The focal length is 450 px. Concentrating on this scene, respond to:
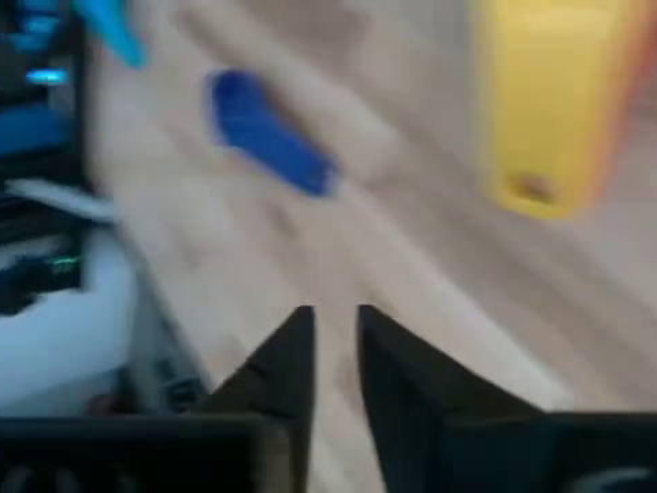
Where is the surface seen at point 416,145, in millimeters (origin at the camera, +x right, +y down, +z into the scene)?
(46, -52, 235)

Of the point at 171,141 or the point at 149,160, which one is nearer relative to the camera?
the point at 171,141

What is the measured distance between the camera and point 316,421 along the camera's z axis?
0.346 metres

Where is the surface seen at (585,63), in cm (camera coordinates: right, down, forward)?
(6.6, -4.7, 11.8)

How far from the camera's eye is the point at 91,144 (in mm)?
670

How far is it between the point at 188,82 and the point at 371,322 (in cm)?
37.9

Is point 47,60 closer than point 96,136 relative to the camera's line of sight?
Yes

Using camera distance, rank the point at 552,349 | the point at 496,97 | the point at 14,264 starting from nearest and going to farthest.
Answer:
the point at 496,97 < the point at 552,349 < the point at 14,264

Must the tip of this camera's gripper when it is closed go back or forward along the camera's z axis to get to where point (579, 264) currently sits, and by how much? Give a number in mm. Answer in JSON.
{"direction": "forward", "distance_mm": 79}

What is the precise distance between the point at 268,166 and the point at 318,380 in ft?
0.535

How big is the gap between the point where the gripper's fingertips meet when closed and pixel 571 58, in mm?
92

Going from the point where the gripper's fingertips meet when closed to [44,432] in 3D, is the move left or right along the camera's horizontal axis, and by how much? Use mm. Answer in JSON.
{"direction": "left", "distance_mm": 25}

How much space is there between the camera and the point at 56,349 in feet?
11.248

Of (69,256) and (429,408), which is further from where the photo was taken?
(69,256)

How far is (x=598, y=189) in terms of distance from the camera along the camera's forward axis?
178mm

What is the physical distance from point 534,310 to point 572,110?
107 millimetres

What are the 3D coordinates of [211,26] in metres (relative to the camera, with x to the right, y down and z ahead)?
(-0.097, -0.182, 0.359)

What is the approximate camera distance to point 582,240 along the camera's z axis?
0.609 feet

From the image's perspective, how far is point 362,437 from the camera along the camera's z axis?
0.310 metres

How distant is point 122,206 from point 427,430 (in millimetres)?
633

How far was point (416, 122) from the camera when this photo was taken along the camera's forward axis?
0.763ft

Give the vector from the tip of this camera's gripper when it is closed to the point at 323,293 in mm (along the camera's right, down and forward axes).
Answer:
(-7, 14, 203)

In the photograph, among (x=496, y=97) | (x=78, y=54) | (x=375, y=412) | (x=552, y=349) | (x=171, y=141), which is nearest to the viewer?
(x=375, y=412)

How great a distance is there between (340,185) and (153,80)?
0.968 feet

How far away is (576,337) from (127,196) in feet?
1.811

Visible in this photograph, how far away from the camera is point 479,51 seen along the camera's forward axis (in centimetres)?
20.2

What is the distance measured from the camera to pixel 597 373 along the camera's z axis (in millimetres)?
191
